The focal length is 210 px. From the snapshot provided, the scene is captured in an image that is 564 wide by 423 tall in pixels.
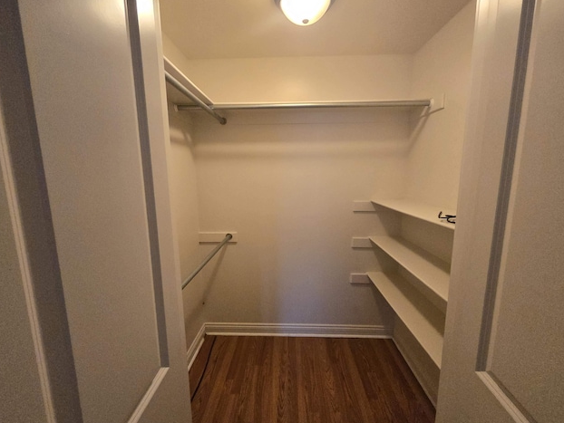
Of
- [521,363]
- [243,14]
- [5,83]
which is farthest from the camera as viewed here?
[243,14]

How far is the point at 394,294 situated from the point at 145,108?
182 centimetres

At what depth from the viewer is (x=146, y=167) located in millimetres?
536

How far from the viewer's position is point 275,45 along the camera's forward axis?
1534 millimetres

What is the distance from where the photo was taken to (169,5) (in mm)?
1124

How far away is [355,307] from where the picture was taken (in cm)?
194

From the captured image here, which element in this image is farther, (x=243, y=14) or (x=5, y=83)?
(x=243, y=14)

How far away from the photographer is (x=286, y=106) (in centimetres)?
146

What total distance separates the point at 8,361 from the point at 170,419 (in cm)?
56

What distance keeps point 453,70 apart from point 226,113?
5.06ft

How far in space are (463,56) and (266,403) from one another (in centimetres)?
240

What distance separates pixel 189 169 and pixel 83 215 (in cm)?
146

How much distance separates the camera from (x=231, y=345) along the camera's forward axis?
74.1 inches

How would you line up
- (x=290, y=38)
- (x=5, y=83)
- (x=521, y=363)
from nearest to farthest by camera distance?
(x=5, y=83), (x=521, y=363), (x=290, y=38)

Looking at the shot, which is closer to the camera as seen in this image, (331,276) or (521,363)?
(521,363)

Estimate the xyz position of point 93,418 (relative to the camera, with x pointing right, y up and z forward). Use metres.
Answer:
(-0.34, -0.37, 0.38)

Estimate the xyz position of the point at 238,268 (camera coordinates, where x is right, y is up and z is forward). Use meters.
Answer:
(-0.41, -0.53, 1.97)

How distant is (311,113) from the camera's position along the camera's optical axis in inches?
68.2

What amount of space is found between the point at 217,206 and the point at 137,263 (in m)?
1.42

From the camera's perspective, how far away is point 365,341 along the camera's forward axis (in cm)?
191

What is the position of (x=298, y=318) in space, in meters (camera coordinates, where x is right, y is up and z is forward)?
(0.16, -1.00, 1.98)

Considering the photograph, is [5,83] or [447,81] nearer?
[5,83]

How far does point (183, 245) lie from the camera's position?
5.23 feet
